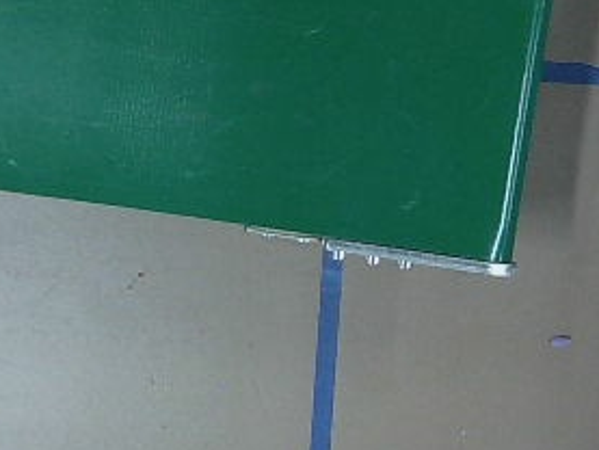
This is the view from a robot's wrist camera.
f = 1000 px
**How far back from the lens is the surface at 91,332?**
51.4 centimeters

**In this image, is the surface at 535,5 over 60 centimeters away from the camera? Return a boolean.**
False

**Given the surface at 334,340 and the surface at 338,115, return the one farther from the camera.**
The surface at 334,340

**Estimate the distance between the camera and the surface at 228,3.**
41.4 centimeters

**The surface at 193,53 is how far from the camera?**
41.8 centimeters

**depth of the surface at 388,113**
41.5 centimeters

